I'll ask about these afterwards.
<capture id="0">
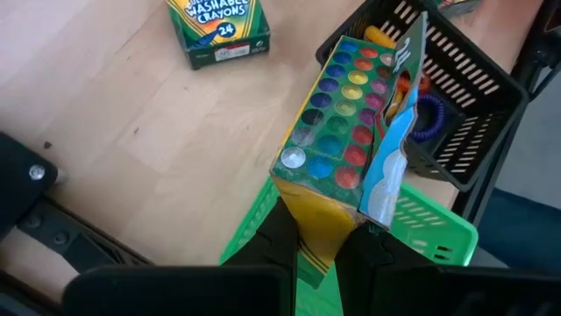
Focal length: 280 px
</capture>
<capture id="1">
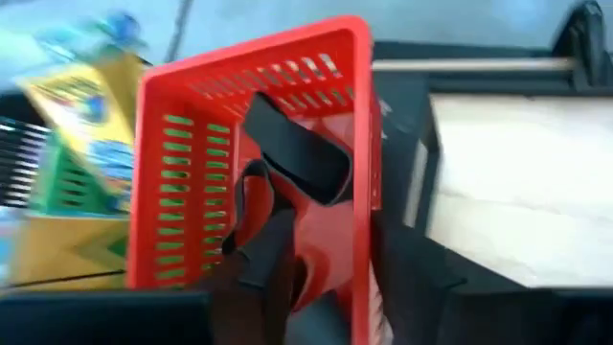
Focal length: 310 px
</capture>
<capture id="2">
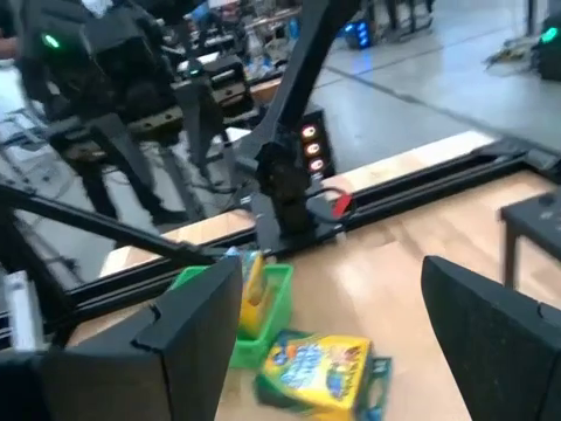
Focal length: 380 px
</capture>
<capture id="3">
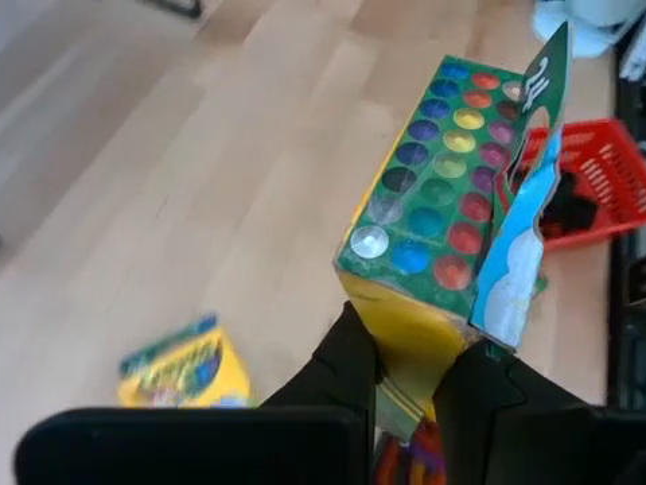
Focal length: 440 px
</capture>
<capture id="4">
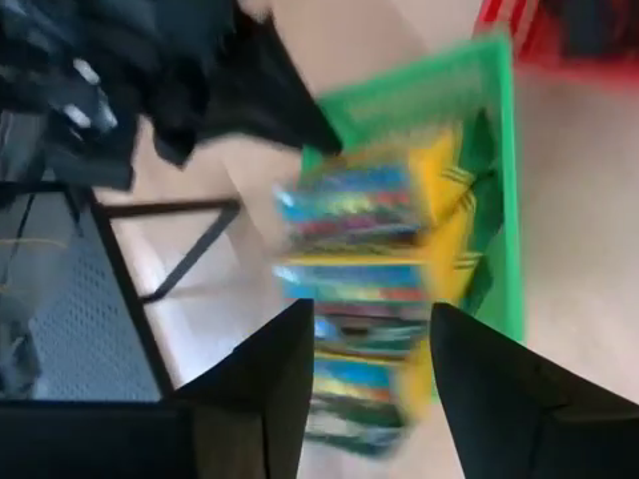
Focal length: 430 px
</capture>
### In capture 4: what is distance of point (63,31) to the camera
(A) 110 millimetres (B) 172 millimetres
B

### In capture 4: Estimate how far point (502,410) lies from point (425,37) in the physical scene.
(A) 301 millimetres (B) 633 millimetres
A

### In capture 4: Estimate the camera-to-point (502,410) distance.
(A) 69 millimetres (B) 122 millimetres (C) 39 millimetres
A

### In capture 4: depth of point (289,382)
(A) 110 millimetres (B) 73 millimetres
B

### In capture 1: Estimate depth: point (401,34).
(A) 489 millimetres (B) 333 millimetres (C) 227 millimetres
B

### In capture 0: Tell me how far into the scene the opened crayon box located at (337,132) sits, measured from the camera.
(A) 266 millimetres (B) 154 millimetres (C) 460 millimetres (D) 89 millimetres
D

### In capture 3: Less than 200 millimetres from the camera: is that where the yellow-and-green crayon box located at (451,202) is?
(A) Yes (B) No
A

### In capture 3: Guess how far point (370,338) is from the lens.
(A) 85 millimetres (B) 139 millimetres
A

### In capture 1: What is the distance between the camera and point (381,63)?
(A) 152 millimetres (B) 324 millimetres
B

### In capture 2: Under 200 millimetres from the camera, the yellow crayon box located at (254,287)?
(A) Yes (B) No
B

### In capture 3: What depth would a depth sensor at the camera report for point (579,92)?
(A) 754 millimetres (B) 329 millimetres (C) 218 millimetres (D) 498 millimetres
D

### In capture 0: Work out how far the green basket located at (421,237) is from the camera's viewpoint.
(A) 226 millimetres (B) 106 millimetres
A

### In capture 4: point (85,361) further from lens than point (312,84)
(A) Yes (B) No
A

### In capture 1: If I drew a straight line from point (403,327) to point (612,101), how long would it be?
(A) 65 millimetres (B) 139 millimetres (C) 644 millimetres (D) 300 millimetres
D

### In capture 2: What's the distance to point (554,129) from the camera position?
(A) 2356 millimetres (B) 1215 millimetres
A

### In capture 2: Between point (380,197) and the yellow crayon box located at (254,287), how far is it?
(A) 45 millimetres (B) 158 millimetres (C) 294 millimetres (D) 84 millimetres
C

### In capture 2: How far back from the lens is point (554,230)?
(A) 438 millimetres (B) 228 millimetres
B

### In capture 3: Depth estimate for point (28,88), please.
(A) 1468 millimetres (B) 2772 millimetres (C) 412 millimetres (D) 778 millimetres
C

